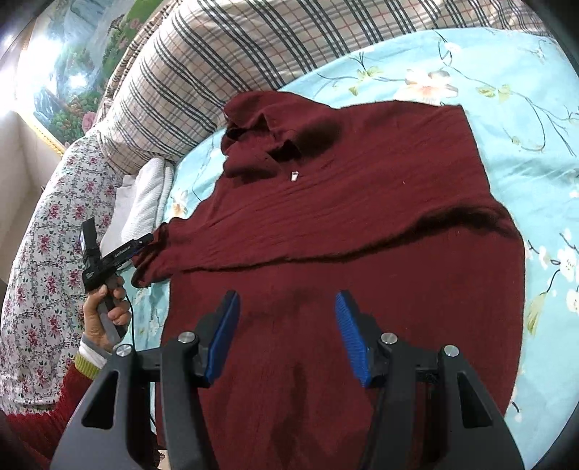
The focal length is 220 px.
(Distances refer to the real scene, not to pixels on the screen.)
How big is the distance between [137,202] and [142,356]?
2.115ft

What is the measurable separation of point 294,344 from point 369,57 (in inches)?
18.63

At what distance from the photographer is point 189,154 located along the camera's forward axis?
585mm

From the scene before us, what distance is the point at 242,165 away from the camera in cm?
35.3

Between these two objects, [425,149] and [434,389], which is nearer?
[434,389]

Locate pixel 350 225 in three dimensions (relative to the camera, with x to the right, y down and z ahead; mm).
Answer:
(62, -13, 212)

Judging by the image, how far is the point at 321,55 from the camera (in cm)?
34.1

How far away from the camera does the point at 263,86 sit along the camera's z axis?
1.345ft

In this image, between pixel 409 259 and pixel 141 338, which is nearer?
pixel 409 259

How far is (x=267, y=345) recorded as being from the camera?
0.644 ft

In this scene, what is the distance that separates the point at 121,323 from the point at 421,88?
1.991ft

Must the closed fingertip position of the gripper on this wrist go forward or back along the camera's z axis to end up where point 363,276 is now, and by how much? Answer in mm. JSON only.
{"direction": "forward", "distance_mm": 48}

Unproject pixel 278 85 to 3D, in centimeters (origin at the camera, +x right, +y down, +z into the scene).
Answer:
(-1.9, -33.6, 40.5)

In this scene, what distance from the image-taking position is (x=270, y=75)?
38.6cm

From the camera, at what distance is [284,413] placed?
0.147m

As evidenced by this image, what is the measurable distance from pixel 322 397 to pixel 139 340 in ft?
1.382

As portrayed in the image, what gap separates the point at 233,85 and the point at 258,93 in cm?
7.3

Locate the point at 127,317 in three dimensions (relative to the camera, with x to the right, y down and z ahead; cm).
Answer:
(-28.1, 13.8, 30.0)

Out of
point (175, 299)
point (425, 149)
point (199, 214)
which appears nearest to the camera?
point (425, 149)

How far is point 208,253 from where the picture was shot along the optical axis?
0.326m

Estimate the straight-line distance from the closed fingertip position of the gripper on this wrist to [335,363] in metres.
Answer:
0.074

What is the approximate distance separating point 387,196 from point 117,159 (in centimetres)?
89.0

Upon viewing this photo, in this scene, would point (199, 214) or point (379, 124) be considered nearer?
point (379, 124)

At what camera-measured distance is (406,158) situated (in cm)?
20.3

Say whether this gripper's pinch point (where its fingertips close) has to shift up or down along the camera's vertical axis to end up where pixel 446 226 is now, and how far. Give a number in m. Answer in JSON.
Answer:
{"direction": "up", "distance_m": 0.047}

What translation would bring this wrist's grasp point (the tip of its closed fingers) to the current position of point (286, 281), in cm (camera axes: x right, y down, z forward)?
(-0.2, 0.6, 9.5)

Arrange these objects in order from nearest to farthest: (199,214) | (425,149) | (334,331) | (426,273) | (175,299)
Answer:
(426,273)
(334,331)
(425,149)
(175,299)
(199,214)
